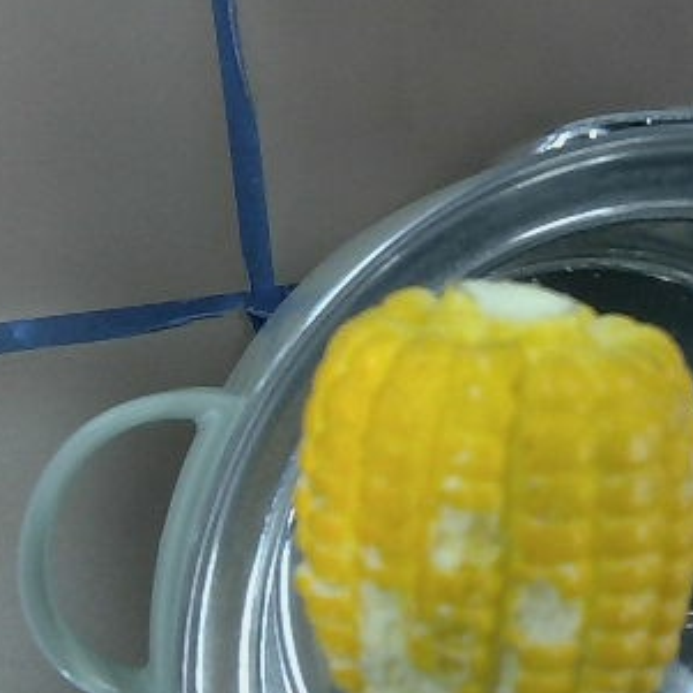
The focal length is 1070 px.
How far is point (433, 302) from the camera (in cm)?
13.7
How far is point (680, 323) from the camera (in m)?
0.33
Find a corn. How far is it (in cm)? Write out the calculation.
Location: (498, 503)
Opposite edges: (298, 587), (691, 587)
Apparent size = 691 - 298 = 393 px
Real size ≈ 4.8 cm
Depth = focal length * real size / apparent size = 1070 * 4.8 / 393 = 13.1 cm
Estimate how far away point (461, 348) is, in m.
0.13
